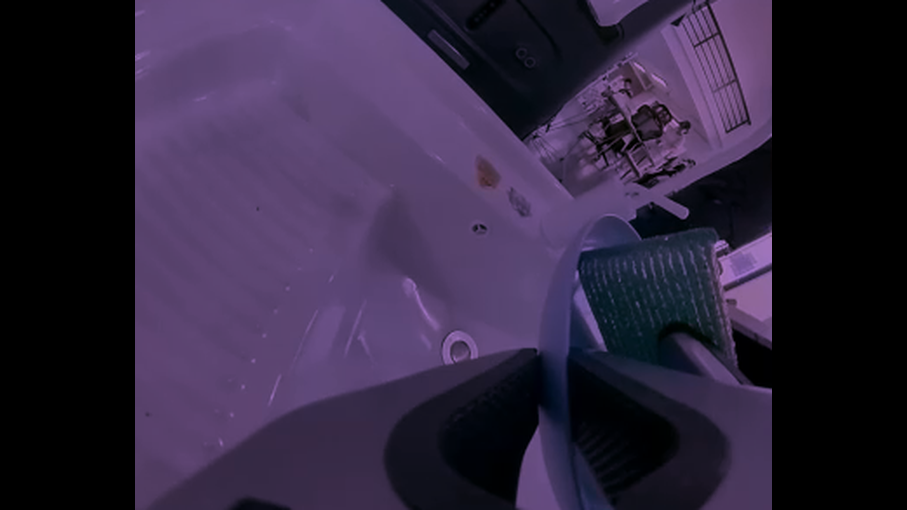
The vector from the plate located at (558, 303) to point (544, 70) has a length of 0.52 metres.
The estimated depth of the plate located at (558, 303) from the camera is 0.10 metres.
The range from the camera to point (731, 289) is 2.97 metres.
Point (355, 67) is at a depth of 0.22 metres.
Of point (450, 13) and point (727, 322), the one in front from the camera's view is point (727, 322).
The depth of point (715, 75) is 2.78 metres.
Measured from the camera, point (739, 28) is 1.81 metres away.
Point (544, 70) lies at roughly 0.43 metres from the camera.
